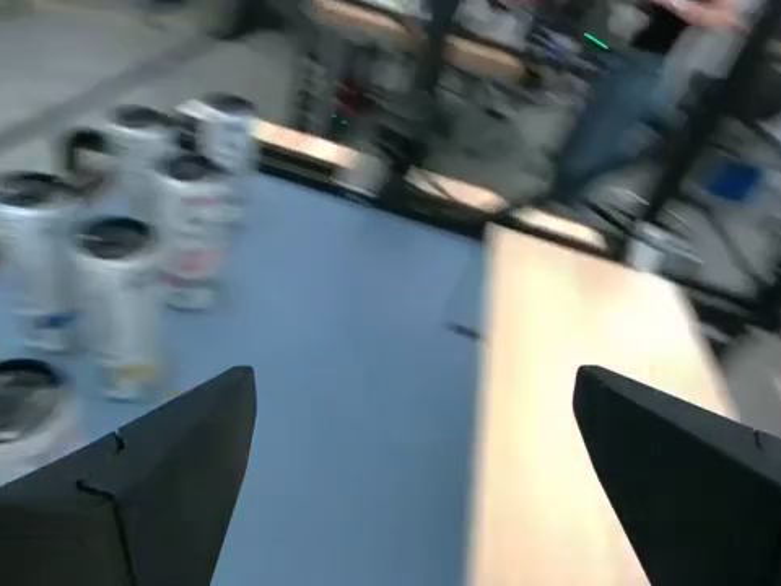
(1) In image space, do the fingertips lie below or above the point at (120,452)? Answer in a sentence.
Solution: The fingertips appear above the point at (120,452) in the picture.
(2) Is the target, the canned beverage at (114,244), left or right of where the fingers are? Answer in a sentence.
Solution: To grasp the canned beverage at (114,244), the jaws have to slide left.
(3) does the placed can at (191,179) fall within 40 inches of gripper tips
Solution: yes
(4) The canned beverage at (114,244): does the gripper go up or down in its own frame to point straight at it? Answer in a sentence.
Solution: For pointing at the canned beverage at (114,244), the required vertical shift in the gripper's frame is down.
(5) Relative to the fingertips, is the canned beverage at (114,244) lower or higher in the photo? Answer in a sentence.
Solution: The canned beverage at (114,244) is higher in the photo.
